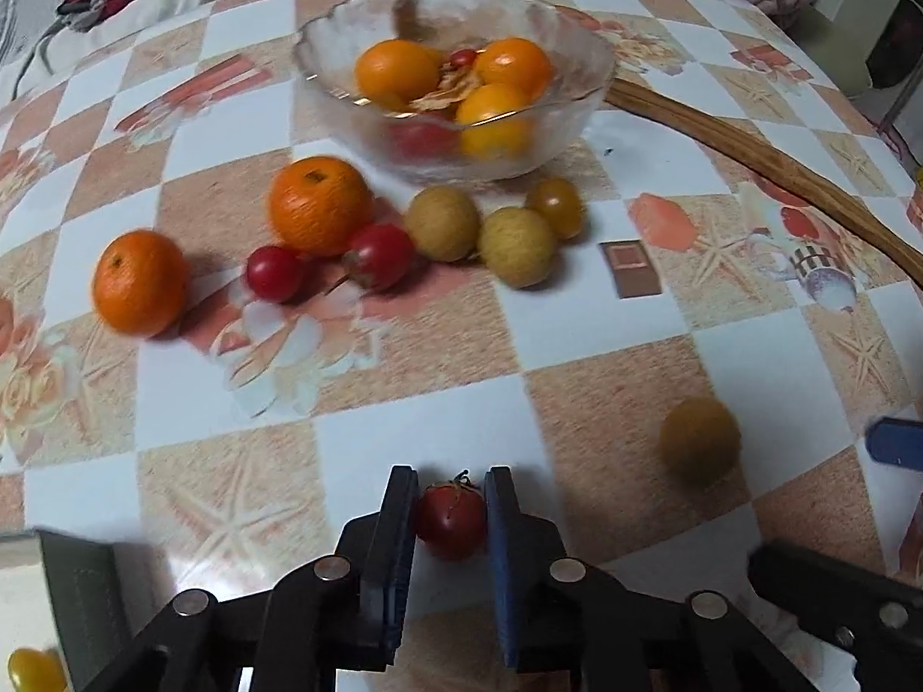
Counting the red tomato at pixel x=448, y=514 and the long wooden stick at pixel x=627, y=95, how many lie further left in the image than the long wooden stick at pixel x=627, y=95: none or one?
Answer:
one
A vertical line sweeps across the photo from left to right. Which does it reach last, the red tomato at pixel x=448, y=514 or the long wooden stick at pixel x=627, y=95?
Answer:
the long wooden stick
If a background remover erased everything farther away than the nearer of the red tomato at pixel x=448, y=514 and the long wooden stick at pixel x=627, y=95, would the red tomato at pixel x=448, y=514 survive?
Answer:
yes
Cropping away the lower part of the picture bit by bit, which of the red tomato at pixel x=448, y=514 or the long wooden stick at pixel x=627, y=95 is the last to remain?
Answer:
the long wooden stick
